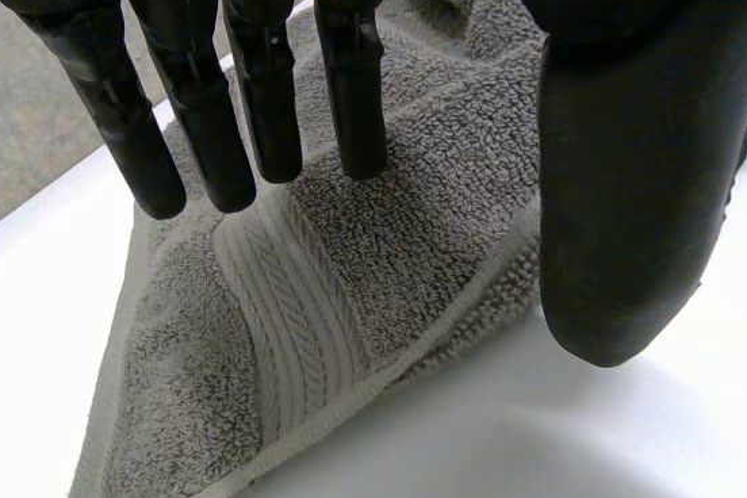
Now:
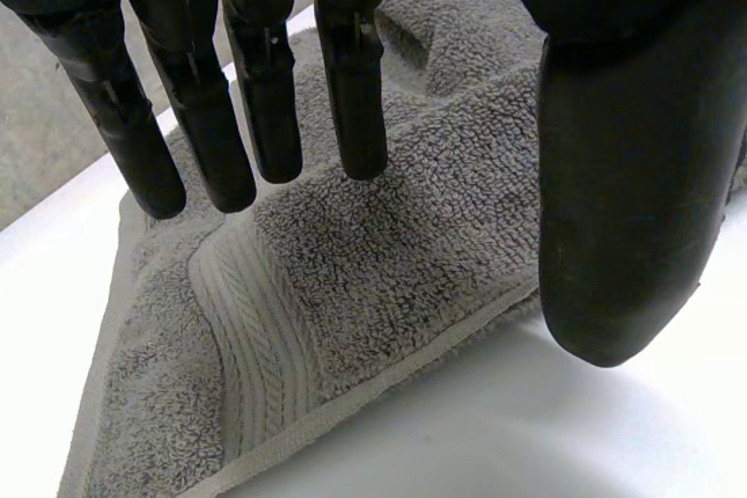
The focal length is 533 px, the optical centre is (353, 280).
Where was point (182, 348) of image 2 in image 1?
[205, 327]
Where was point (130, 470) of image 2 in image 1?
[155, 458]
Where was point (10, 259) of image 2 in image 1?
[16, 241]
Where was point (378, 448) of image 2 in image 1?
[435, 438]
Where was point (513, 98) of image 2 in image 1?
hidden
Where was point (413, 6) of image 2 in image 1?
out of view
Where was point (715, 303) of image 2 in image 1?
out of view
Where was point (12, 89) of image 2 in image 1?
[19, 68]
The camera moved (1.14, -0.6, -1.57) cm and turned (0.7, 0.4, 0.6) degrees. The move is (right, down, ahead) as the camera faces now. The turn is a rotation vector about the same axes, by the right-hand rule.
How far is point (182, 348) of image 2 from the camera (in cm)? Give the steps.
Same point in image 1: (205, 327)
Lens distortion: small
With the camera's turn undone = (205, 327) rotated by (-0.7, -0.4, -0.6) degrees = (201, 335)
Parallax in x = 201 - 182 = 19 px
Pixels from centre = 201 - 353 = -152 px
Depth = (focal length * move right - pixels from centre * move ahead) / parallax = (533 * 1.14 - (-152) * (-1.57)) / 19 = (607.62 - 238.64) / 19 = 368.98 / 19 = 19.4 cm
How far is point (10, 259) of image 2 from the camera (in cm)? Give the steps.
Same point in image 1: (16, 241)
Lens distortion: small
With the camera's turn undone = (16, 241) rotated by (-0.7, -0.4, -0.6) degrees = (11, 251)
Parallax in y = 251 - 259 = -8 px, too small to triangulate
Estimated depth ≈ 47.3 cm
